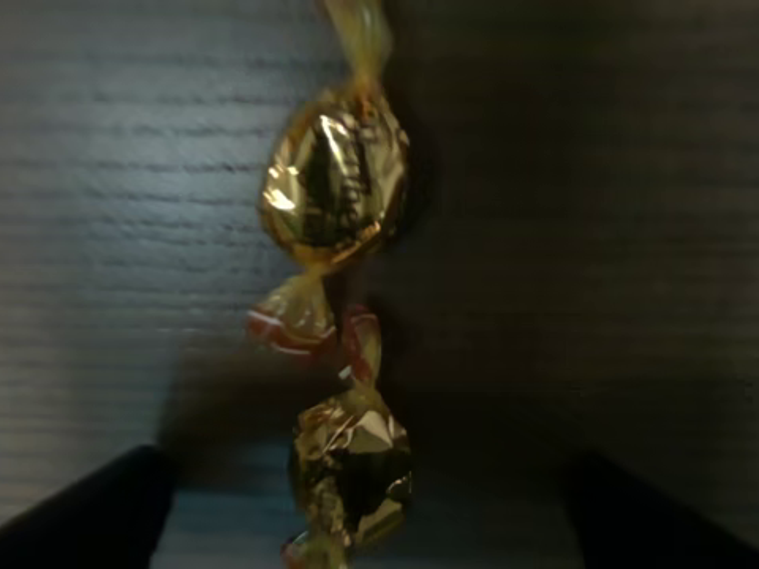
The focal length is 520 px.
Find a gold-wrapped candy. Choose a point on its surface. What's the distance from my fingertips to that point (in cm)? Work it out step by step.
Where the fingertips would meet: pixel (379, 448), depth ~ 9.9 cm
Gold-wrapped candy: pixel (329, 206), depth ~ 7.3 cm
Forward = object depth - fingertip depth = 7.3 - 9.9 = -2.6 cm
Right of the fingertips ~ -0.7 cm
Down from the fingertips ~ -4.2 cm
Straight-line distance = sqrt(forward**2 + right**2 + down**2) = sqrt((-2.6)**2 + (-0.7)**2 + (-4.2)**2) = 5.0 cm
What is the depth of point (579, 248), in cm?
8.9
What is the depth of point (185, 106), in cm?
8.5
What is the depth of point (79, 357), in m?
0.10
